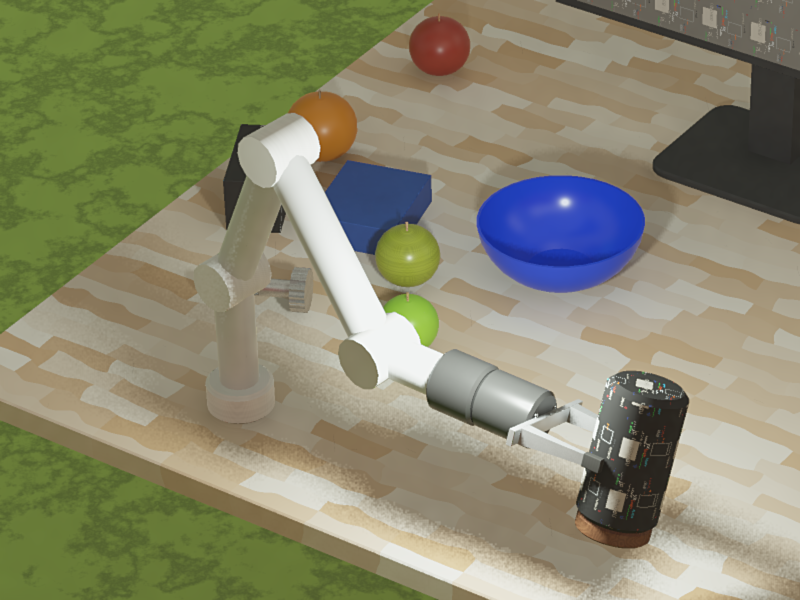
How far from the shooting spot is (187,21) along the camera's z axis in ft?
17.455

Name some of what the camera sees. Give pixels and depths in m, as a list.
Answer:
- box (376, 201): 3.479 m
- bowl (560, 231): 3.463 m

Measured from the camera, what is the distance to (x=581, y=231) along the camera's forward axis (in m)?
3.459

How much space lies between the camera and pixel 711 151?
141.50 inches

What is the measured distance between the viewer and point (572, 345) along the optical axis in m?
3.308

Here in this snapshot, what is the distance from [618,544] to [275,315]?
666mm

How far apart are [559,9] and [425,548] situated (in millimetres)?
1052

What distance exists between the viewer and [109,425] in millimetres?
3216

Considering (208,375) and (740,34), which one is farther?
(740,34)

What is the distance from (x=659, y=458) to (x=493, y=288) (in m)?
0.632

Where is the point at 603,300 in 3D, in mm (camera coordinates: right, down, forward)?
(217, 1, 3374)

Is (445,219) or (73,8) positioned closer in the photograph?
(445,219)

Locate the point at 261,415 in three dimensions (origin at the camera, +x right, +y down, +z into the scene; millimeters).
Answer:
(-140, 117, 3210)

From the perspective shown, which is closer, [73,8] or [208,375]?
[208,375]

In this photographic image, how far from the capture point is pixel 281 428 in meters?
3.204

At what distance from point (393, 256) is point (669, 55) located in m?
0.593

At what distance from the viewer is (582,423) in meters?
2.899

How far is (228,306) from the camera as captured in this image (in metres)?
3.122
